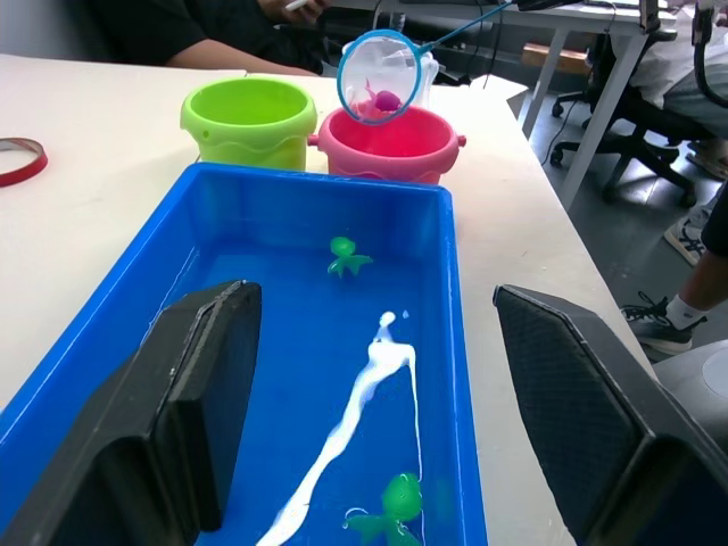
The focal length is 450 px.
Query: In terms of depth, which comes first from the camera: point x=29, y=385 or point x=290, y=41?
Result: point x=29, y=385
Query: How far is point x=39, y=432 from me, looking through this camera (cm)? No need to be exact. Number only.
Result: 19
Query: How far away from the viewer does point x=603, y=510 sit (cm)? No need to be exact. Number only.
Result: 6
